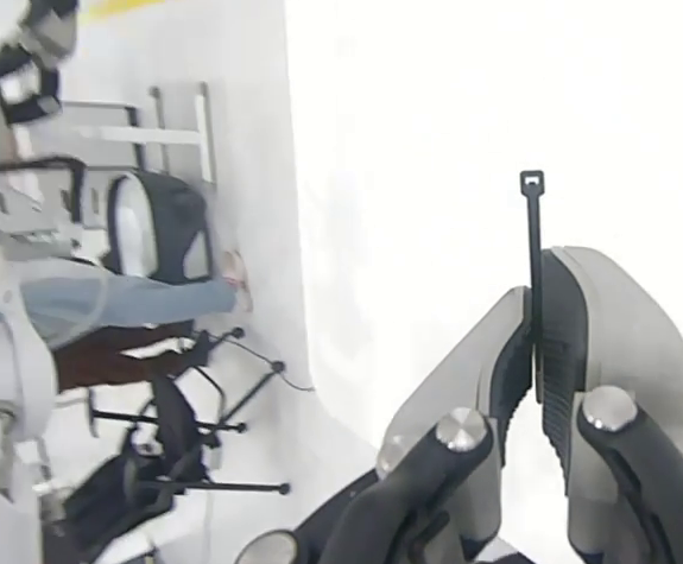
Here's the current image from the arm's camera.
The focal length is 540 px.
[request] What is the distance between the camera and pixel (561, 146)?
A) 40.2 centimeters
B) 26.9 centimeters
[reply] B
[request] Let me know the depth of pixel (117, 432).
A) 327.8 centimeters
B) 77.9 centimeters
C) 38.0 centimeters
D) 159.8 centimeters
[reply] A
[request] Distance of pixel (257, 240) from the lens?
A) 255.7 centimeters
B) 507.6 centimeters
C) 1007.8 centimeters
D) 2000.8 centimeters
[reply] A
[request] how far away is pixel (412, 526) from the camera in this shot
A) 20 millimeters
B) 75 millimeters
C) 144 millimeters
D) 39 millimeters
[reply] B
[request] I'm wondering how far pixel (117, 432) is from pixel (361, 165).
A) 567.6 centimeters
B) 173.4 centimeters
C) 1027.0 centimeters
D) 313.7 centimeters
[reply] D
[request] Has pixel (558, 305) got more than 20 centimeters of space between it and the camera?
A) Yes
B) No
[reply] B
